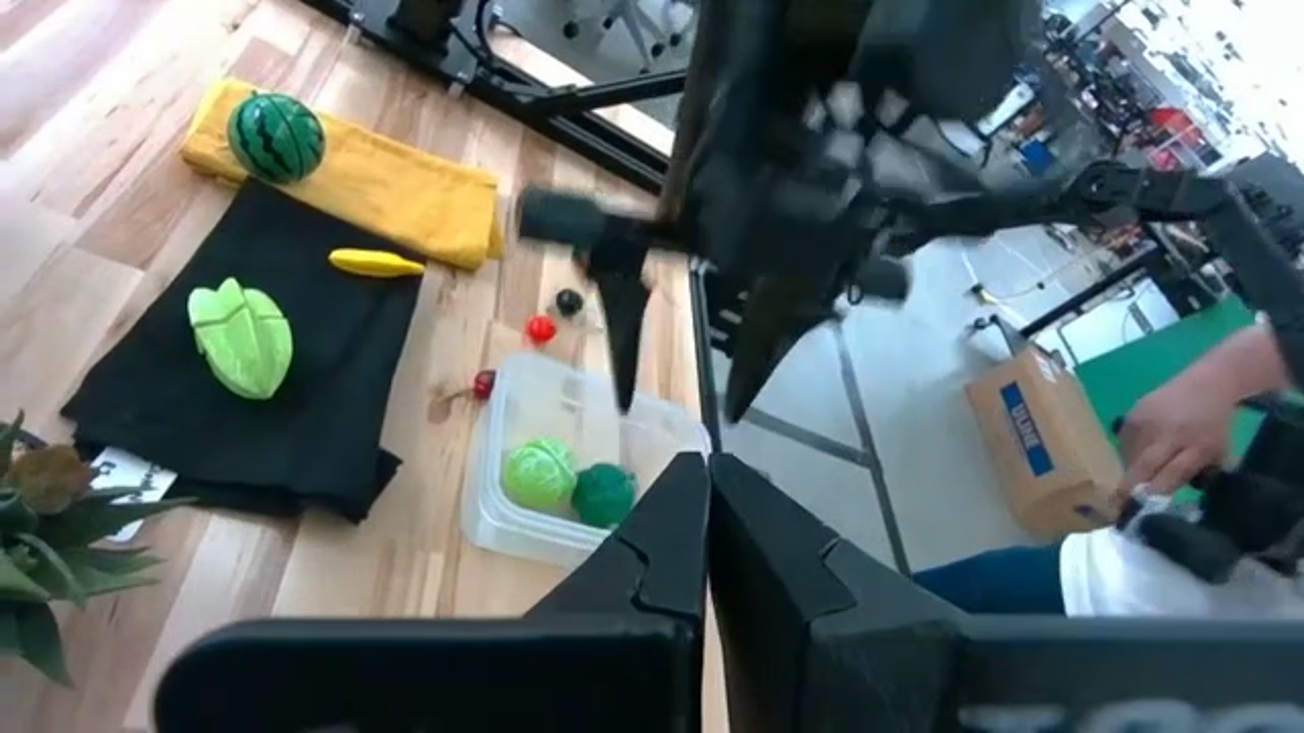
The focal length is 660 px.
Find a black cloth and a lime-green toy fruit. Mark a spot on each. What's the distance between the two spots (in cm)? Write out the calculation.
Black cloth: at (269, 457), depth ≈ 38.2 cm
Lime-green toy fruit: at (237, 322), depth ≈ 38.6 cm
Gap in the image plane ≈ 8.2 cm
Depth gap = 38.6 − 38.2 = 0.4 cm
Distance = √(gap in the image plane² + depth gap²) = √(8.2² + 0.4²) = 8.2 cm
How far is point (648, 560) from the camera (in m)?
0.07
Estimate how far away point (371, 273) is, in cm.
49.7
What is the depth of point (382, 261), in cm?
49.4
